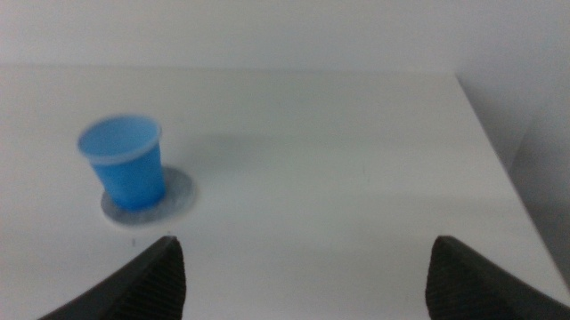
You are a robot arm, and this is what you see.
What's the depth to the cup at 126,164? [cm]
Estimated at 33.6 cm.
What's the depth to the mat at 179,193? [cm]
Estimated at 40.1 cm.
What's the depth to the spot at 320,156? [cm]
Estimated at 45.0 cm.
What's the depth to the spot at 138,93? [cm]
Estimated at 57.0 cm.
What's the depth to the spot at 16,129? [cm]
Estimated at 50.7 cm.
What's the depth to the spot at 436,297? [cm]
Estimated at 11.2 cm.
